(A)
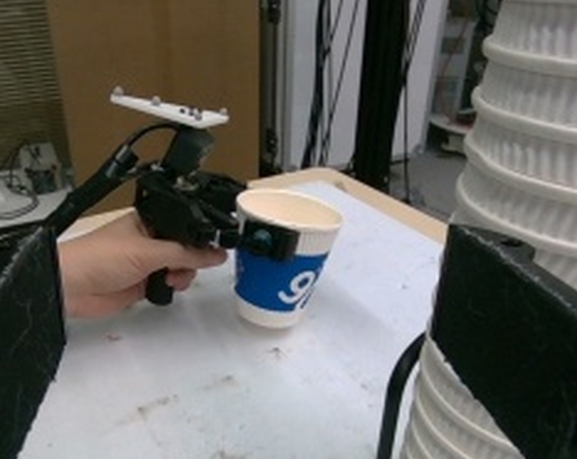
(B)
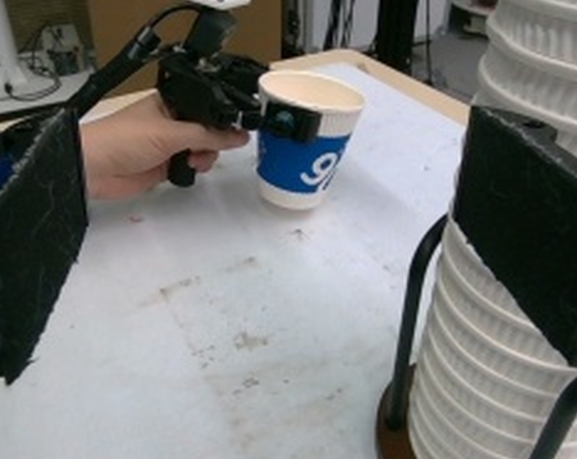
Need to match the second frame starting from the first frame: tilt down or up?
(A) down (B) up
(A) down
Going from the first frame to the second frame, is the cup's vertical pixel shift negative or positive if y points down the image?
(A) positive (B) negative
(B) negative
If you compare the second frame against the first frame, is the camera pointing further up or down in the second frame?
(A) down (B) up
(A) down
